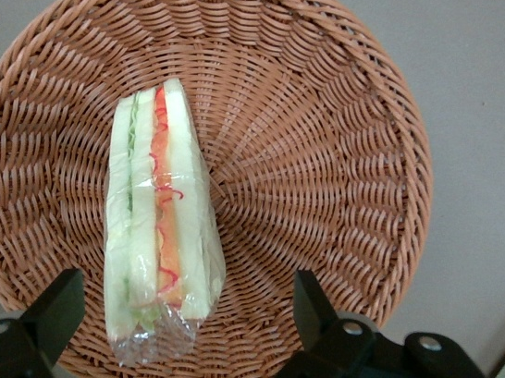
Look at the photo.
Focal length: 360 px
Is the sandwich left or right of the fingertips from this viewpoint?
left
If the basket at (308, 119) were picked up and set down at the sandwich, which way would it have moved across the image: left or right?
left
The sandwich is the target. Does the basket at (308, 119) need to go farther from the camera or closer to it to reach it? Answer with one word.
closer
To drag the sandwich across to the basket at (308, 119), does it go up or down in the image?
up
